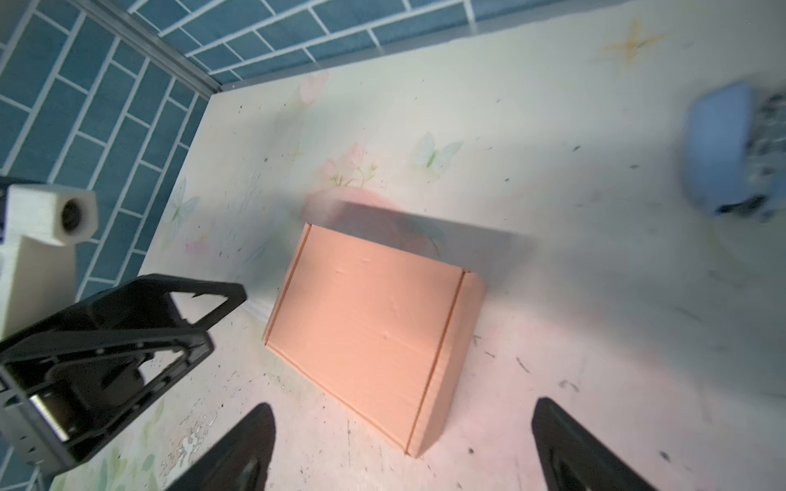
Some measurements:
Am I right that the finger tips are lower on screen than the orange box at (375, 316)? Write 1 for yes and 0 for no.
1

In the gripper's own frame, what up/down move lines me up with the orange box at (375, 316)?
down: 2.9 cm

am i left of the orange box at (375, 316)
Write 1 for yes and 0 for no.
0

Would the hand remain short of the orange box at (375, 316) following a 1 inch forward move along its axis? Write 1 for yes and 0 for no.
1

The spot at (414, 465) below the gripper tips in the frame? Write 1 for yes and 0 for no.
1

